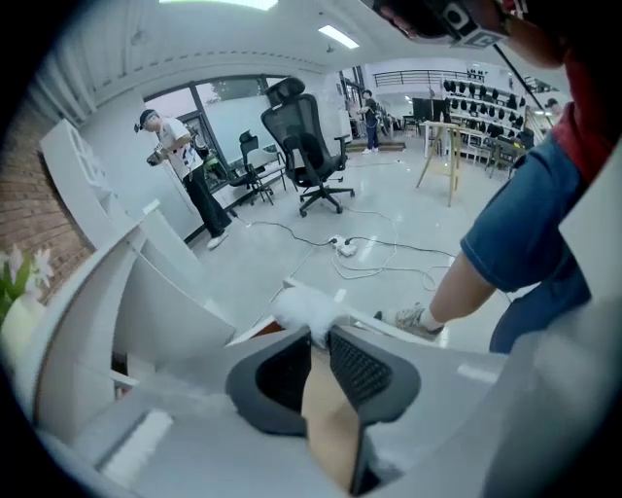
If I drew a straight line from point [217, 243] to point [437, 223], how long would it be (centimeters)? The 3D distance between point [217, 243] and point [437, 223] comes to 221.9 centimeters.
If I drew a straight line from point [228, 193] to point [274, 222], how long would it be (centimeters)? The 3D distance between point [228, 193] and point [274, 222] comes to 156.6 centimeters.
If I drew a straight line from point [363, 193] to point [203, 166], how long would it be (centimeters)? The 3D distance between point [363, 193] and point [203, 166] comes to 185.7 centimeters.
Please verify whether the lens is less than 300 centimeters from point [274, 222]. yes
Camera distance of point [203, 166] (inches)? Point [203, 166] appears at a camera distance of 50.9 inches.
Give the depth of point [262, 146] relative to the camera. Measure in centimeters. The camera is separated from point [262, 146] by 270.7 centimeters.
